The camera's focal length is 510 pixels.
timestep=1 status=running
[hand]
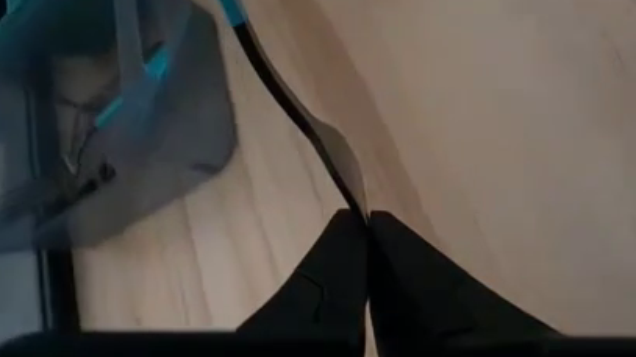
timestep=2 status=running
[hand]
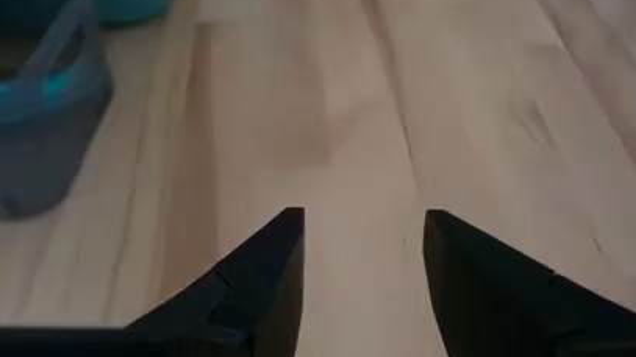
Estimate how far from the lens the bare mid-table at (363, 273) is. 10.1 in
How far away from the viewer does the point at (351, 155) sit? 12.0 in
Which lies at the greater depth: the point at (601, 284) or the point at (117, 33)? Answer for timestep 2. the point at (117, 33)
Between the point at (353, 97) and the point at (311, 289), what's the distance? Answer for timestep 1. 7.7 in
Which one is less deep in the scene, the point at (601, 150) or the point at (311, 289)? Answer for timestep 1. the point at (311, 289)
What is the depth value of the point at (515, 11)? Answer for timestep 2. 15.6 in
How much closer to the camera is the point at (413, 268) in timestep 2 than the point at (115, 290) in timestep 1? 3.8 in
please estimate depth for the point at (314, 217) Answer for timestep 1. 10.2 in
